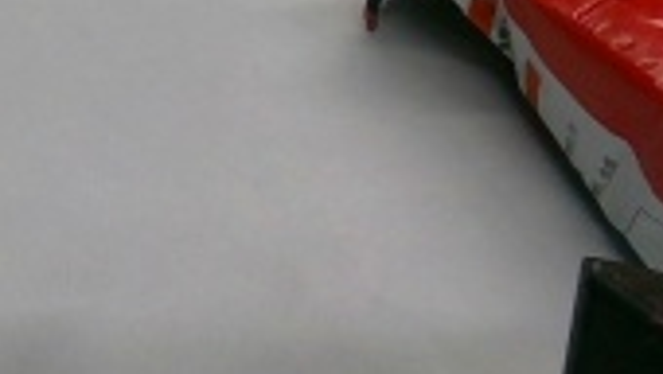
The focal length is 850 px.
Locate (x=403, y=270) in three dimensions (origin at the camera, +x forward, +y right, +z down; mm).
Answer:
(144, 11, 14)

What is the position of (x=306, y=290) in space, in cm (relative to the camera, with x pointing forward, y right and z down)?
(13.7, -0.4, 1.7)

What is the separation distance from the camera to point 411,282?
0.468 ft

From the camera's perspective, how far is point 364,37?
0.597 ft

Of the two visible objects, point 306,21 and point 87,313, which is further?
point 306,21

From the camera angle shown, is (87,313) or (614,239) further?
(614,239)

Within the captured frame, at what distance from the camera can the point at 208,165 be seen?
0.15 m

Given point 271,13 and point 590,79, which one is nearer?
point 590,79

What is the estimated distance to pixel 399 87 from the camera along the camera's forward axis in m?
0.17

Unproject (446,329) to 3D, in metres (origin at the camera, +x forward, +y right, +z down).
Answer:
(0.138, 0.018, 0.023)

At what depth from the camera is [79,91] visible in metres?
0.16

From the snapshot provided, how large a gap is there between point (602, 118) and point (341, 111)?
47mm

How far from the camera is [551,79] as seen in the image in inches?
5.94

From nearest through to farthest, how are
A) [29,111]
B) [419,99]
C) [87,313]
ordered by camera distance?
[87,313], [29,111], [419,99]

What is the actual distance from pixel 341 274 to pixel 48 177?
53 mm

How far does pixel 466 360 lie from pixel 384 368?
1.3 centimetres

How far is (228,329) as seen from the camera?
0.425 feet

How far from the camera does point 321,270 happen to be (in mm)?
141

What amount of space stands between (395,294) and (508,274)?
2.0 cm

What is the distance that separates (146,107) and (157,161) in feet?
0.05

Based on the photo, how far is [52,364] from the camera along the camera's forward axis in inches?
4.70

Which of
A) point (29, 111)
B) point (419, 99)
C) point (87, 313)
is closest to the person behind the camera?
point (87, 313)
